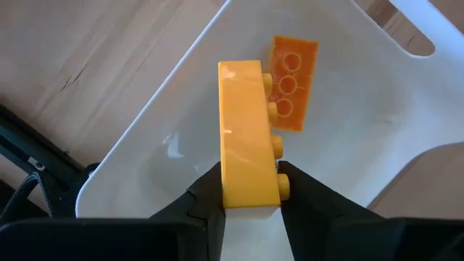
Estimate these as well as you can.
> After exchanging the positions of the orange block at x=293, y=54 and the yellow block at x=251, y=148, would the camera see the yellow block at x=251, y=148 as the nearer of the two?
no
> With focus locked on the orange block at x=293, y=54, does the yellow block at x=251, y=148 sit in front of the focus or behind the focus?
in front of the focus
